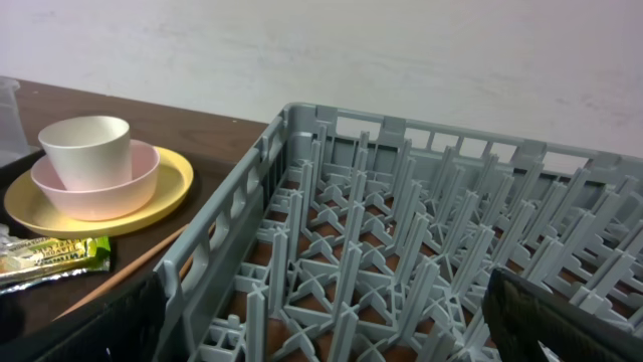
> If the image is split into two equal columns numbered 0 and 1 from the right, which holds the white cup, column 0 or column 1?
Column 1
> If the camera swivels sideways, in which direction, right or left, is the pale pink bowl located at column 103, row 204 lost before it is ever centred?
Right
